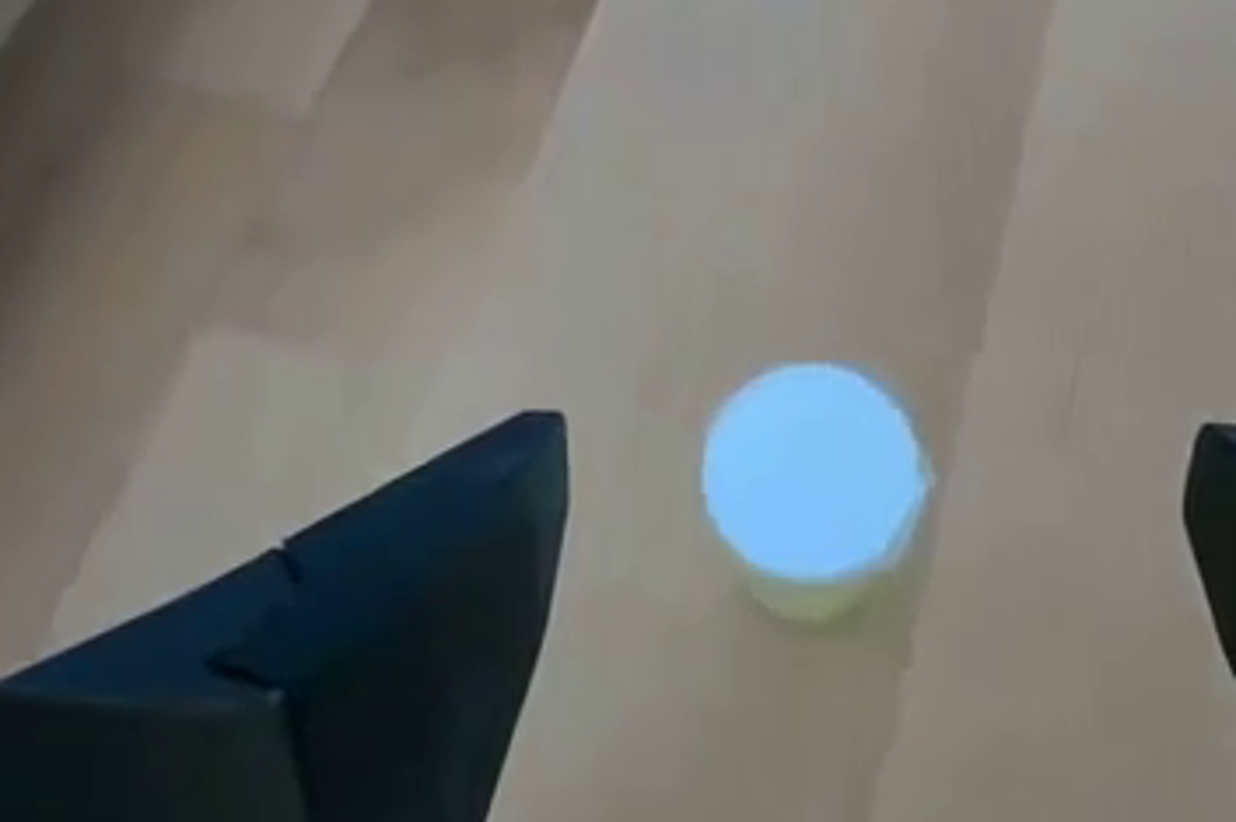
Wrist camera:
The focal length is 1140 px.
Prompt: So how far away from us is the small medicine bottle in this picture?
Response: About 13.6 cm.

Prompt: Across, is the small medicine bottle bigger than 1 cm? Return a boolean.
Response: True

